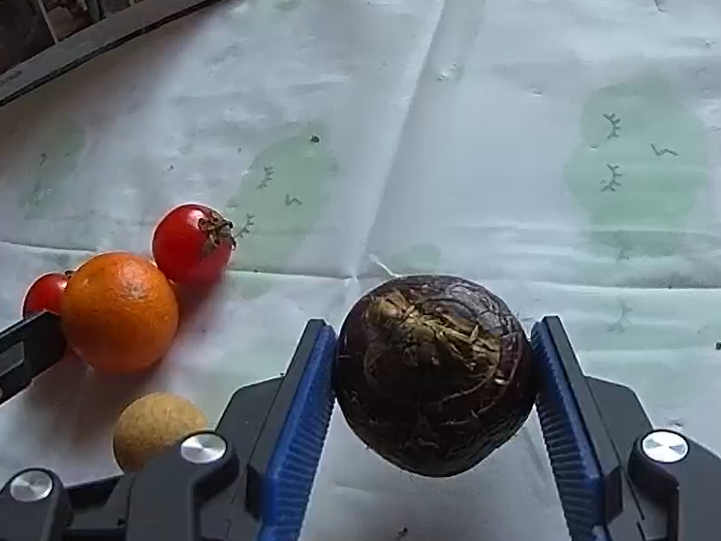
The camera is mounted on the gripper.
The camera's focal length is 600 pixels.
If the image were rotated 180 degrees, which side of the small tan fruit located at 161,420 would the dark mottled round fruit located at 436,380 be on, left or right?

Left.

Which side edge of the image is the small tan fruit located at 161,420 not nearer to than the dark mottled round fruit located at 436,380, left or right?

Right.

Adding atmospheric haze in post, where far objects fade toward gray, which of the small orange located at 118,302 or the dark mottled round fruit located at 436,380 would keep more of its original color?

The dark mottled round fruit.

